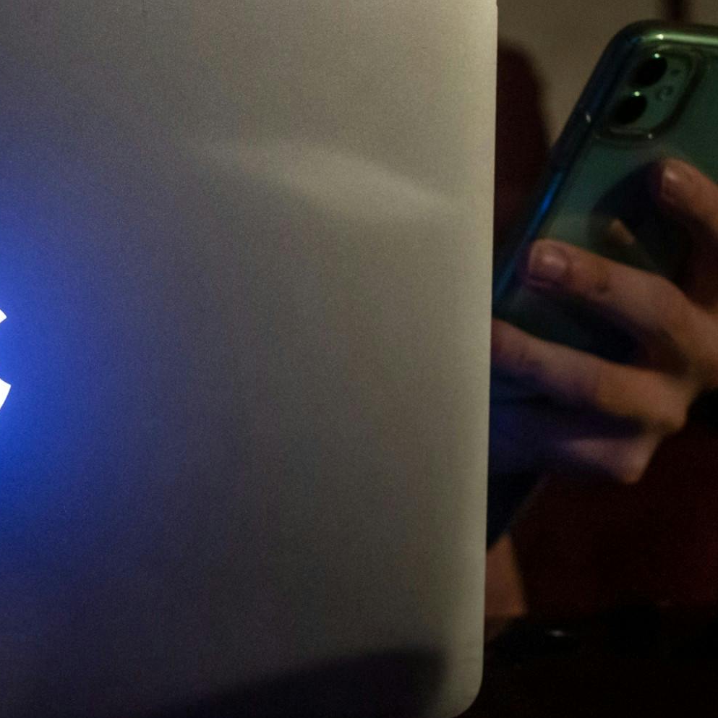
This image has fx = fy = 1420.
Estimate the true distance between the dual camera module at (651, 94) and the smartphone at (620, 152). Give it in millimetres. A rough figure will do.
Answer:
Approximately 23 mm.
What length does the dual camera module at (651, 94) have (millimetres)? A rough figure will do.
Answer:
I'd say 34 mm.
